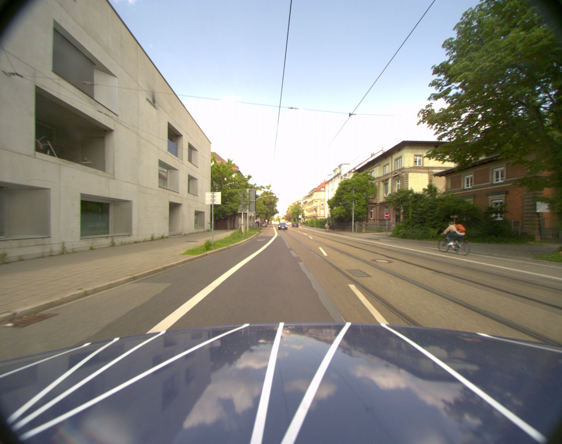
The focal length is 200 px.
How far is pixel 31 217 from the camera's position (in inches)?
292

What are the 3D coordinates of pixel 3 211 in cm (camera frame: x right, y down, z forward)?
(-961, -45, 681)

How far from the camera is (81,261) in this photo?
25.4 feet

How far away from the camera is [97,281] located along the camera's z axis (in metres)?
5.49

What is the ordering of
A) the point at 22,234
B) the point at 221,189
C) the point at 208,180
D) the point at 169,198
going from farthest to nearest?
the point at 221,189 > the point at 208,180 > the point at 169,198 > the point at 22,234

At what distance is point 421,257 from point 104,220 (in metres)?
17.5

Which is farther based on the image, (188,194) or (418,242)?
(188,194)

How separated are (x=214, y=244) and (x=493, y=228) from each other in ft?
68.6

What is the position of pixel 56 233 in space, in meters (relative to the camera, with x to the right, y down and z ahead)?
(-9.21, 0.37, 8.06)

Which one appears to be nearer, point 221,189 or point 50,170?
point 50,170

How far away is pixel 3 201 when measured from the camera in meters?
6.78

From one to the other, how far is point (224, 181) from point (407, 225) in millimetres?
26620

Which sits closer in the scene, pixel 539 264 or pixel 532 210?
pixel 539 264

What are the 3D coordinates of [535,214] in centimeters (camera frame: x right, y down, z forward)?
(1924, -71, 1497)

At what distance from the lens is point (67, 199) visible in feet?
27.8

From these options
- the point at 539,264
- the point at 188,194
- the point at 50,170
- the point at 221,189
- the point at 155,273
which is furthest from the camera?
the point at 221,189

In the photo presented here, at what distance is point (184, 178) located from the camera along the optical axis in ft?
63.5

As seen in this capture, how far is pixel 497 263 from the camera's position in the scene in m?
8.56

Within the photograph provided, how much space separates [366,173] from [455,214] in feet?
64.6

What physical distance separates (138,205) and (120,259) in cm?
607

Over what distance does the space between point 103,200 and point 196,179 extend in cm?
1267

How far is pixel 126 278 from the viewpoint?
5.91m

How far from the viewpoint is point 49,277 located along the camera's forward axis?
5682 millimetres
